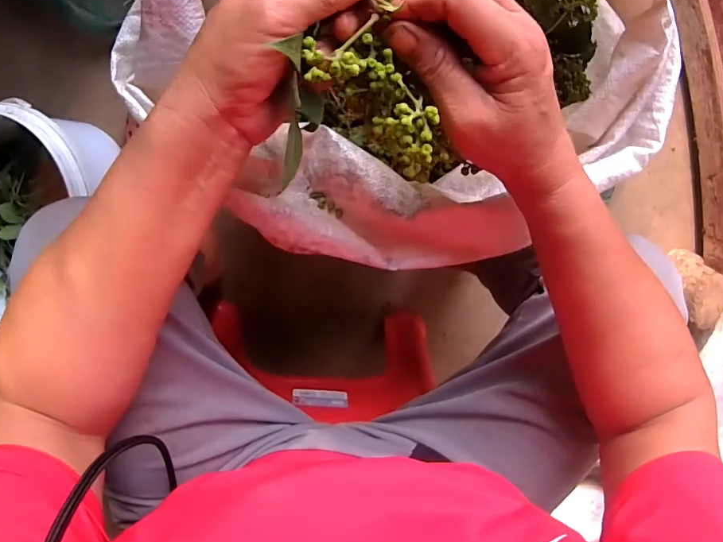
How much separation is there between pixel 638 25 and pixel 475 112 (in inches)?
7.36

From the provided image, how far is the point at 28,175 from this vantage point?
19.66 inches

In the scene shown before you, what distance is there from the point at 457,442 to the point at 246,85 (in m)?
0.344

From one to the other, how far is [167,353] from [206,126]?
18.4 centimetres

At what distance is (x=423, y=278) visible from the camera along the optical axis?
2.643 ft

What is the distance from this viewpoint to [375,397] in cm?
57.4

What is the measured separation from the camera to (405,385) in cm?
60.8

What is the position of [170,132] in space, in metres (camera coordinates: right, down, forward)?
(-0.091, -0.066, 0.215)

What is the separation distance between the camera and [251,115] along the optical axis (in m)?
0.231

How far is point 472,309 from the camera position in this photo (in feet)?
2.708

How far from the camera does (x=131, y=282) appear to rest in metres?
0.232

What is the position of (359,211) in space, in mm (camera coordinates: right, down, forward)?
(-2, -42, 341)

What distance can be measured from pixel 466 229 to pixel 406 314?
0.460 meters

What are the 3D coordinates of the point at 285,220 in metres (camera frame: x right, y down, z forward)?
(-0.050, -0.033, 0.320)

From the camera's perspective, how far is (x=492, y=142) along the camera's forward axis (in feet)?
0.752

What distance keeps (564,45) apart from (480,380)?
0.313 metres

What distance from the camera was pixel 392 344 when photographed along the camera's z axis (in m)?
0.716
